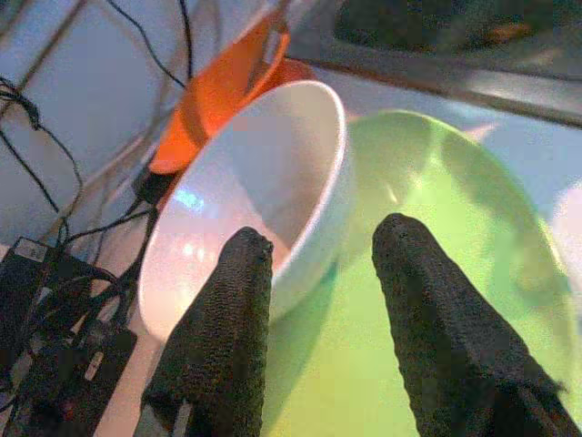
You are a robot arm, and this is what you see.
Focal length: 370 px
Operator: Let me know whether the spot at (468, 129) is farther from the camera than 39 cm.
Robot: nope
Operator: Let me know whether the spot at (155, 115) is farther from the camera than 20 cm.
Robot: yep
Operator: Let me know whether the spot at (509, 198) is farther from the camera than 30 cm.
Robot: nope
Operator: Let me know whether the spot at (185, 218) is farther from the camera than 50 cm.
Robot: nope
